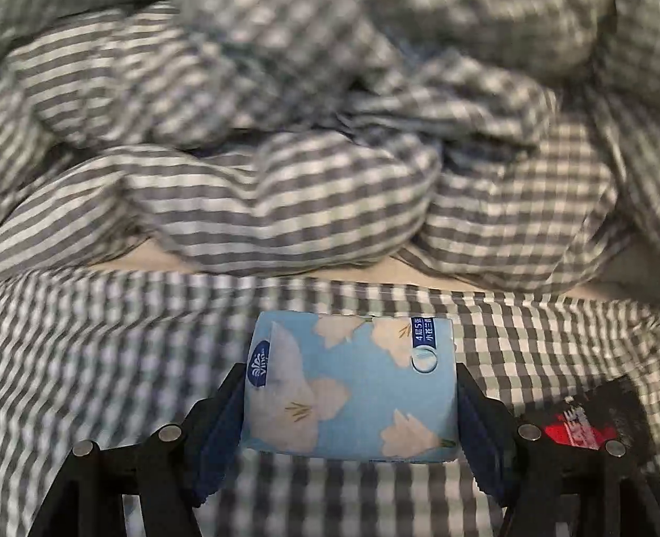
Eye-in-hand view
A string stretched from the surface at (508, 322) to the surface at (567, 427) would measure 9.5cm.
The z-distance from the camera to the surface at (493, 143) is 20.8cm.
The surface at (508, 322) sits 21.7cm from the camera.
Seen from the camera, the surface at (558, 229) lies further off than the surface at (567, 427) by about 6.8cm.
